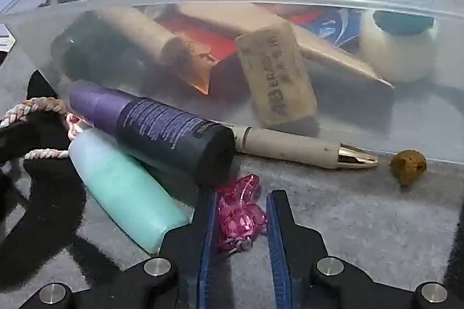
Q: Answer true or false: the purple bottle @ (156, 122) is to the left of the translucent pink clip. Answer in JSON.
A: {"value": "true"}
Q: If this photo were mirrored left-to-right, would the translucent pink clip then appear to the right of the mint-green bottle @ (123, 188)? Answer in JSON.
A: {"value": "no"}
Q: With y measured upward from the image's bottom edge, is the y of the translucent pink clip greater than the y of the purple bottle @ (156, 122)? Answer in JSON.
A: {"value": "no"}
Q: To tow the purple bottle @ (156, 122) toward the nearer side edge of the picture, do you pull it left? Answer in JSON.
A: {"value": "yes"}
